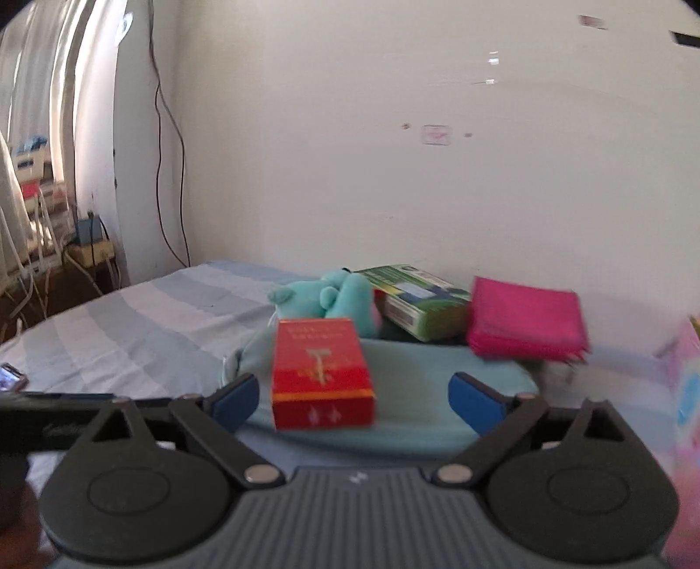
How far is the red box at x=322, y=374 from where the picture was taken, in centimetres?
18.4 cm

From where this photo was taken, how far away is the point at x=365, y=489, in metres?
0.053 m

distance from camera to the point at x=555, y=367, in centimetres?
27.8 cm

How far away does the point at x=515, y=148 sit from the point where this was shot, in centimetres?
30.4 cm

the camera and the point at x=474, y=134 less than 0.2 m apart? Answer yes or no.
no

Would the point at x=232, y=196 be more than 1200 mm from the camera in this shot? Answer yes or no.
no

